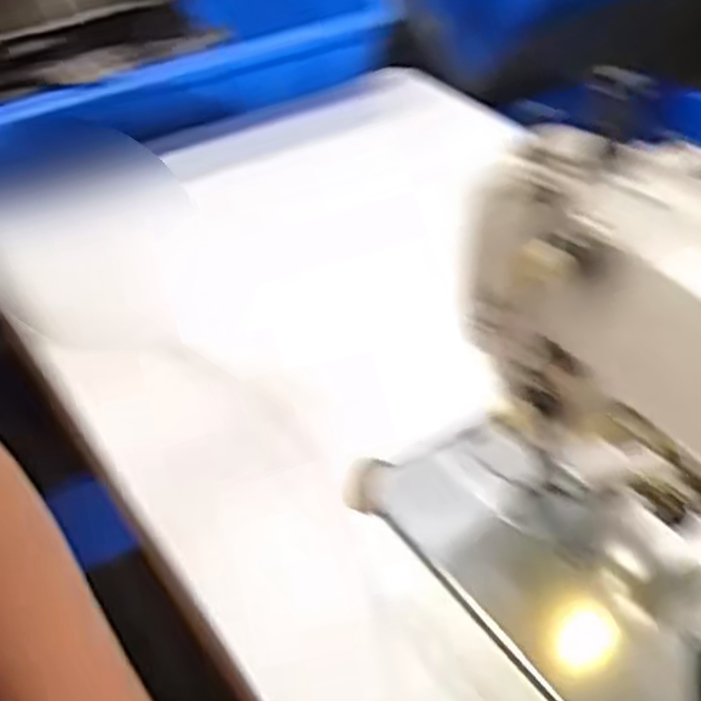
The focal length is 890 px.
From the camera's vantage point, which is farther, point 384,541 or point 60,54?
point 60,54

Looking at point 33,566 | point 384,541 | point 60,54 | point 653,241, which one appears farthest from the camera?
point 60,54

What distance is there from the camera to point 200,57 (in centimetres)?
91.2

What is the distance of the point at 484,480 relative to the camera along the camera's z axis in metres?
0.556

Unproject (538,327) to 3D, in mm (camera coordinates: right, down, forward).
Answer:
(89, -11, 424)

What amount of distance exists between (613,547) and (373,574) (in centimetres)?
14.1

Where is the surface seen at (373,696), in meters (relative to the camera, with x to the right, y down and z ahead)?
(0.012, 0.182, 0.470)

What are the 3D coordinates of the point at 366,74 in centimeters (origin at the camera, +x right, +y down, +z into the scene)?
(1.8, -32.2, 104.3)

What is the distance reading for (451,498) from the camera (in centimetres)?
55.6

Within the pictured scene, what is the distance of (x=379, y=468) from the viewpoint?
569 mm

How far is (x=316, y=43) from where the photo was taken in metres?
0.957

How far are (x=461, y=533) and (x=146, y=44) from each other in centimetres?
65.4

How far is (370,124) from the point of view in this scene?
0.955m

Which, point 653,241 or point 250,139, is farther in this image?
point 250,139

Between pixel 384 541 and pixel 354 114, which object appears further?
pixel 354 114

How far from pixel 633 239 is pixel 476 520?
24.6 cm

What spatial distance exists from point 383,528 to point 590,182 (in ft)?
0.792

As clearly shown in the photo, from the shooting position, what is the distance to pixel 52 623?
16.30 inches

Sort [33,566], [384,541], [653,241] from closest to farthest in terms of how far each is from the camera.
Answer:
[653,241]
[33,566]
[384,541]

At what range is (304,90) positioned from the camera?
1.007 metres

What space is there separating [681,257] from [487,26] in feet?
3.265

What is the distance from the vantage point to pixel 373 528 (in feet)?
1.745

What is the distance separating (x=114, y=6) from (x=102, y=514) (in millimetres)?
523
